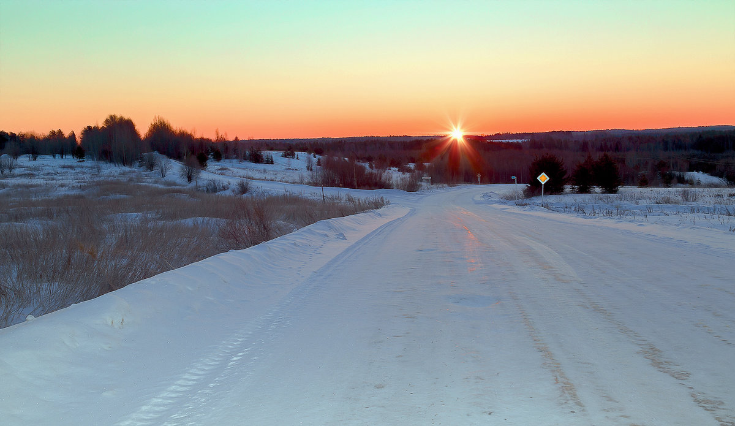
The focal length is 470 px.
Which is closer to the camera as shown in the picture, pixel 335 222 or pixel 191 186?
pixel 335 222

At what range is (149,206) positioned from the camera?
71.4 feet

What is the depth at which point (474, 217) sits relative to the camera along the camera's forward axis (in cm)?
2220

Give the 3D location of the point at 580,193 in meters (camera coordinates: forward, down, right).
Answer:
(51.12, -2.15, 23.32)

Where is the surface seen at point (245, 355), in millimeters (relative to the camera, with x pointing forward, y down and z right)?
(4367, 1336, -1144)

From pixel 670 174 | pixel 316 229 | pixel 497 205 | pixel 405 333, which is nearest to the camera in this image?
pixel 405 333

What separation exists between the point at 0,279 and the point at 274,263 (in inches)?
166

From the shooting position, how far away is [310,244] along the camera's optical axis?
39.1 ft

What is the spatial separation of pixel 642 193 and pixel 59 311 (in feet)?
156

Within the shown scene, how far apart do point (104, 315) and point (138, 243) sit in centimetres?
488

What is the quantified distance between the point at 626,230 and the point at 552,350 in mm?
11989

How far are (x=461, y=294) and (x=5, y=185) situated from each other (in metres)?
46.4

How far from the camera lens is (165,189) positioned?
3884 cm

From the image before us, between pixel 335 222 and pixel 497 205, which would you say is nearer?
pixel 335 222

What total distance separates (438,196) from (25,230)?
49318mm

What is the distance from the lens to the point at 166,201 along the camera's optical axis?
2422 centimetres

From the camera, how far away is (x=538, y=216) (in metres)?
23.7

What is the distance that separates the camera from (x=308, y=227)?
1426 centimetres

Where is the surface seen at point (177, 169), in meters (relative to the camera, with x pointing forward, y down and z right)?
(73.31, -6.83, -29.79)

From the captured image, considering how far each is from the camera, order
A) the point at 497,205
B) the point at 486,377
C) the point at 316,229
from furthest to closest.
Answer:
the point at 497,205 → the point at 316,229 → the point at 486,377

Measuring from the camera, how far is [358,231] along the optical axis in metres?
16.2

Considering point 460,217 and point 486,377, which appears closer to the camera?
point 486,377

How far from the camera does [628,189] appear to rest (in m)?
56.0
